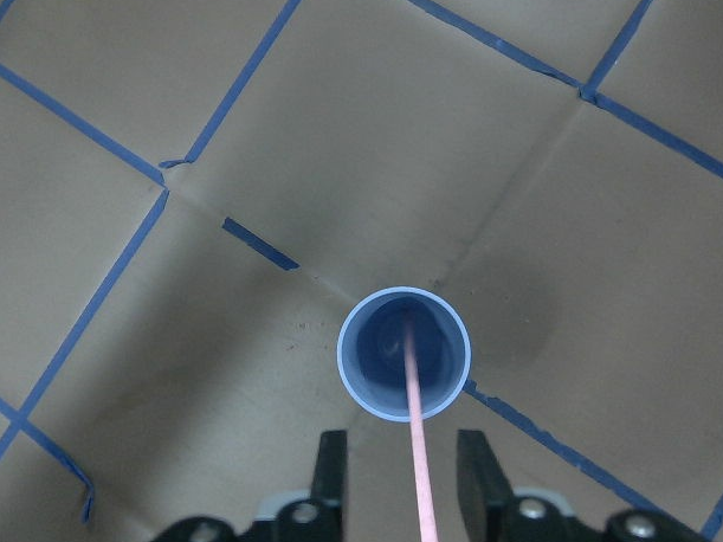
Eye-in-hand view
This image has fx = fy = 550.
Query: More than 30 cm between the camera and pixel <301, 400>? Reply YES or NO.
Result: YES
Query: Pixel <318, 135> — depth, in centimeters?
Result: 44.8
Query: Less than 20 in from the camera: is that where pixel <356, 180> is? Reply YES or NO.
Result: YES
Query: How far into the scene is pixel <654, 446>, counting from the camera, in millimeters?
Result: 395
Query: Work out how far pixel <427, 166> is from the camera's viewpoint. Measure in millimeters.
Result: 433
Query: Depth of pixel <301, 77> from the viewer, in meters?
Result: 0.453
